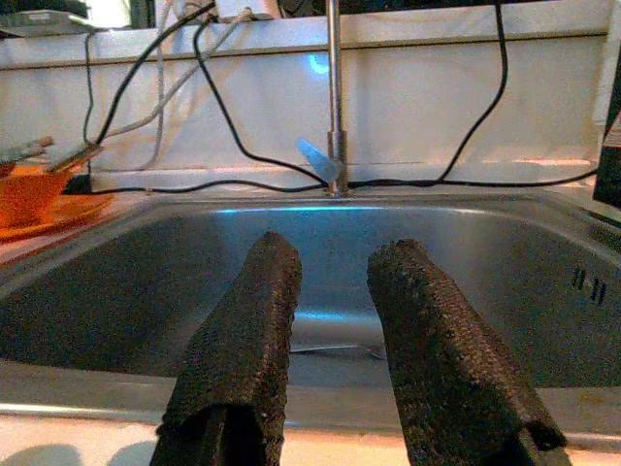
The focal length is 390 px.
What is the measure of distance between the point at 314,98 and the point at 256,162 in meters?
0.13

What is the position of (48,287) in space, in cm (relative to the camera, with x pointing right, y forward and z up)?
(-21.9, 32.6, -5.2)

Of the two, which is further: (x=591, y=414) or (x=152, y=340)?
(x=152, y=340)

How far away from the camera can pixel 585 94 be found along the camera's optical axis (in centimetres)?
50.5

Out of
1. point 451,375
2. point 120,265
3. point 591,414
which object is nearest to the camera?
point 451,375

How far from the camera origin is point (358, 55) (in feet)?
1.74

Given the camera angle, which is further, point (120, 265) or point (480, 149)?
point (480, 149)

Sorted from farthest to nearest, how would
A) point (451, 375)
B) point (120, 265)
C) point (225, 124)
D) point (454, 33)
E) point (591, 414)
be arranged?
point (225, 124) > point (454, 33) > point (120, 265) > point (591, 414) > point (451, 375)

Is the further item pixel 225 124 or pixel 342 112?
pixel 225 124

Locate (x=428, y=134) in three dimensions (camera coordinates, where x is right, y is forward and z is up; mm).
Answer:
(168, 548, 129)

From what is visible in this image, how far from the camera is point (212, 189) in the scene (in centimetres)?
58.8

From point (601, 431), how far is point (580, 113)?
1.725 ft

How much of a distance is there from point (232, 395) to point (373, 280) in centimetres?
5.9

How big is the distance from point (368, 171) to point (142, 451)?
0.49 meters

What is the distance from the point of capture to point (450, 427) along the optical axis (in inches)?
2.50

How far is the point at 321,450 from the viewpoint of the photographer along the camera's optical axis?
0.11 meters

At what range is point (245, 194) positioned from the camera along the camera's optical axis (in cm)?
55.4

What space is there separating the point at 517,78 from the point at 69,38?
2.034 feet

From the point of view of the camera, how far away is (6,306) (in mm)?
283

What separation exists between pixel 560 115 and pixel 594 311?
1.036ft

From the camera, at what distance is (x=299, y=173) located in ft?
1.85

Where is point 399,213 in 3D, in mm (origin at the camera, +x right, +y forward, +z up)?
(111, 484, 17)

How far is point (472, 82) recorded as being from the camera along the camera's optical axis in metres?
0.52
